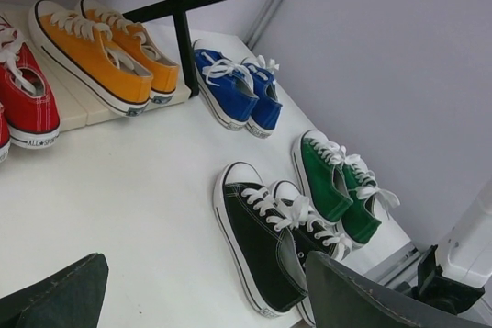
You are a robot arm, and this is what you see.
Scanning the image left to right, which of the orange shoe seen at (81,44) or the black shoe seen at (256,231) would the arm reach last?
the black shoe
Discarding the one that sits lower in the picture, which of the green shoe seen at (318,157) or the black shoe seen at (256,231) is kept?
the green shoe
Sliding the orange shoe seen at (81,44) straight sideways in the image until it meets the green shoe seen at (318,157), which direction would it travel: right or left?
right
